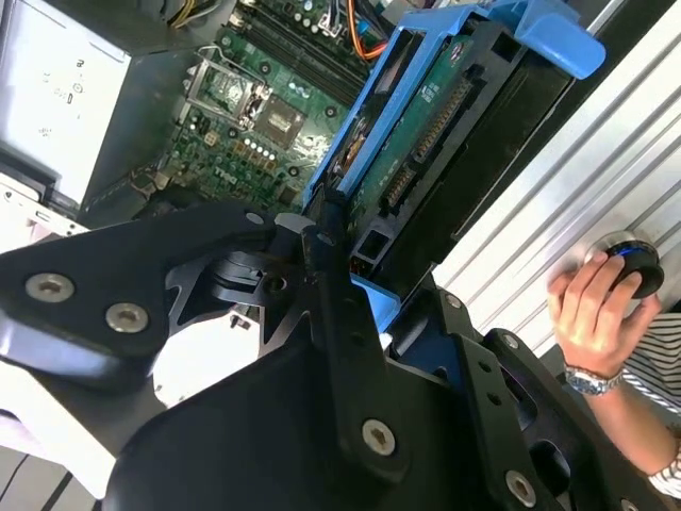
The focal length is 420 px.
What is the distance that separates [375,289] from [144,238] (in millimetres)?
67

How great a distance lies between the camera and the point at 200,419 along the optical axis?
0.063 metres

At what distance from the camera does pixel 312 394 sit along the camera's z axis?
77 mm

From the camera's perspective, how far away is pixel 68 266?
7.3cm

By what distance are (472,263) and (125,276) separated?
48.0 centimetres

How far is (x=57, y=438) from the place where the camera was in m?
0.065

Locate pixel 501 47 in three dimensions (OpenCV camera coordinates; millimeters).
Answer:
(40, -51, 103)

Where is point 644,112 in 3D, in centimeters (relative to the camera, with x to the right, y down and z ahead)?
(30.2, -13.8, 41.2)

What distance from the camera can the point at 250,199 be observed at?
475mm

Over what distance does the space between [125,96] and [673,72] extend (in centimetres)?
48.2

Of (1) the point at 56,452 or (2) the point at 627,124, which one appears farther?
(2) the point at 627,124

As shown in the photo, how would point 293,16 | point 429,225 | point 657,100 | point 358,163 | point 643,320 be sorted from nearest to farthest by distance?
point 429,225
point 358,163
point 293,16
point 657,100
point 643,320

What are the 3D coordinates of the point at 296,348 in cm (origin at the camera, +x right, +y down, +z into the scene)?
(-0.9, 2.0, 8.6)

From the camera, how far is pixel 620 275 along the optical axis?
45.2 centimetres

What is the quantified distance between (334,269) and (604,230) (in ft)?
1.574

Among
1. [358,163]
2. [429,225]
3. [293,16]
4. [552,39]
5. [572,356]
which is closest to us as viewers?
[552,39]

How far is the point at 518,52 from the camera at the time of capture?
0.101 meters

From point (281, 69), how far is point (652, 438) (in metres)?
0.706

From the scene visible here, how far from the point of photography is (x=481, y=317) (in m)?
0.550

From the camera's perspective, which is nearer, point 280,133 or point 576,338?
point 280,133

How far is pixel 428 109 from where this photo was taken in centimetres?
12.0

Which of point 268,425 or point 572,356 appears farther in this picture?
point 572,356

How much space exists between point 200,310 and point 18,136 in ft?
1.012
